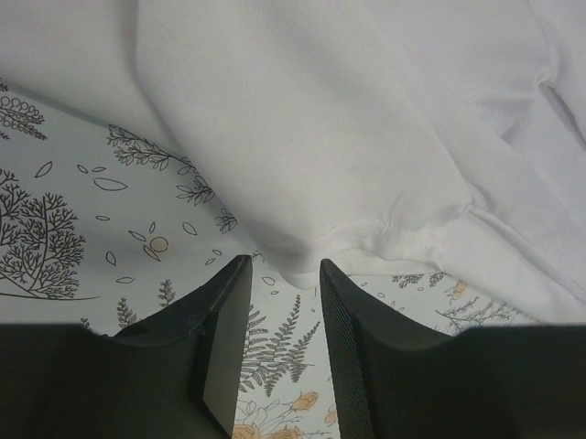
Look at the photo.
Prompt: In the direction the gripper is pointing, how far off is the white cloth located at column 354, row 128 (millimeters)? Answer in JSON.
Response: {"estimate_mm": 41}

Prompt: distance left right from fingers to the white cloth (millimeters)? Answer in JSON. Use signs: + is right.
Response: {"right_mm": 29}

